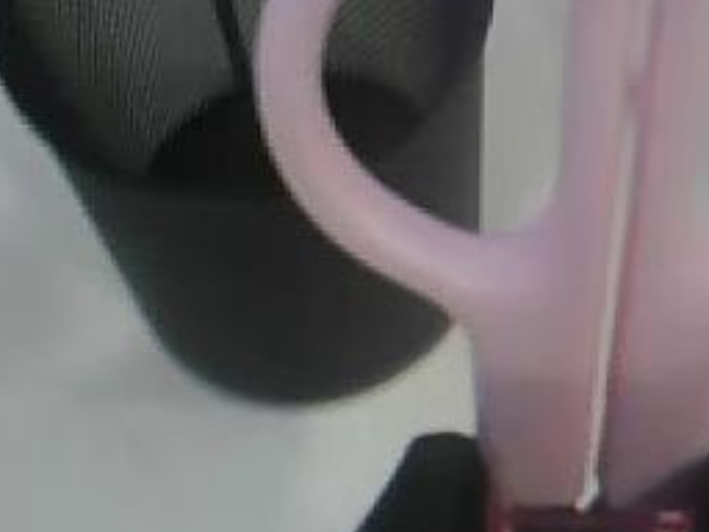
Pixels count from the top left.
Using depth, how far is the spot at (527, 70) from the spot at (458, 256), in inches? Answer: 9.8 in
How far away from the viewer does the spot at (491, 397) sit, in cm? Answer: 10.8 cm
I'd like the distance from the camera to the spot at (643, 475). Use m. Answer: 0.112 m
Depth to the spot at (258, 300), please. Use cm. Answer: 25.2 cm
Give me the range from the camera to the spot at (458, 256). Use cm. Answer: 10.4 cm
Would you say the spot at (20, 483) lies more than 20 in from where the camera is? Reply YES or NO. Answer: NO
